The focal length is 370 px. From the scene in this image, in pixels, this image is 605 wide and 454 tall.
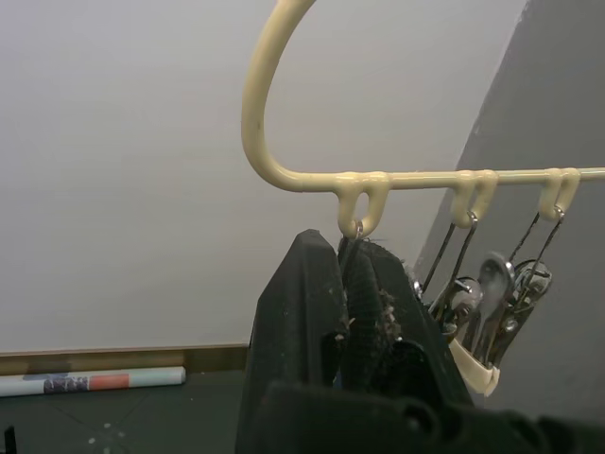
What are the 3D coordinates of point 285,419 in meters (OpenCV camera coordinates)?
(-0.002, 0.026, 0.050)

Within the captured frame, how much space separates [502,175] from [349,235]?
76mm

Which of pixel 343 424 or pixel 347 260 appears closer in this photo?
pixel 343 424

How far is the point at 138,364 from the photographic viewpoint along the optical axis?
0.927m

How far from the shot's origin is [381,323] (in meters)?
0.067

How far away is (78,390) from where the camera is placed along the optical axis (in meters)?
0.889

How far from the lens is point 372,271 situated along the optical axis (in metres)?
0.079

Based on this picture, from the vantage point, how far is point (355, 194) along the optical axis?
10.3 cm

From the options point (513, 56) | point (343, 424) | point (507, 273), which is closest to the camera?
point (343, 424)

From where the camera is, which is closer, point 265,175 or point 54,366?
point 265,175

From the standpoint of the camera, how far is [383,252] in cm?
8.6

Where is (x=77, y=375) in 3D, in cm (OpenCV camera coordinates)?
(-54.3, 35.6, 88.3)

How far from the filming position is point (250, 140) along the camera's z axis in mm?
93

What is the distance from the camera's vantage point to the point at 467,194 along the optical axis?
13.6 cm

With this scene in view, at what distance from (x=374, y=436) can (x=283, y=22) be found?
77 mm

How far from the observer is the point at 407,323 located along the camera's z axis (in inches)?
2.62

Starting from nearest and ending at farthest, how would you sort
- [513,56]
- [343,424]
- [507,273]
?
[343,424]
[507,273]
[513,56]

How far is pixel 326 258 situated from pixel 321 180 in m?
0.028

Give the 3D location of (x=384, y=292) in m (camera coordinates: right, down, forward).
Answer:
(0.016, 0.013, 0.073)

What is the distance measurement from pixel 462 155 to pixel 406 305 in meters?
1.002

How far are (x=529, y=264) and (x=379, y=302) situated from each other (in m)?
0.102

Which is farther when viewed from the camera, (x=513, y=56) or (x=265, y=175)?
(x=513, y=56)
